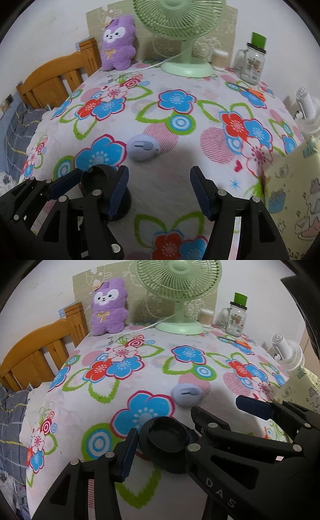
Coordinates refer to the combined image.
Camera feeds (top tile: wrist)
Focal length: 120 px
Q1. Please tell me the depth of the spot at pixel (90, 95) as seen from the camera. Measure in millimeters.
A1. 271 mm

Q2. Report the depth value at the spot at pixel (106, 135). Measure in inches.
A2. 7.2 in

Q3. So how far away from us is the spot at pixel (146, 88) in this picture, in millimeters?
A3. 266 mm

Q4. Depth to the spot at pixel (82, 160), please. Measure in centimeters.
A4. 15.5 cm

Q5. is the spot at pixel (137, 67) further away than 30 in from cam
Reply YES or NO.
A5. NO

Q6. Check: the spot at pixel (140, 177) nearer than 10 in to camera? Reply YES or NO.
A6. YES

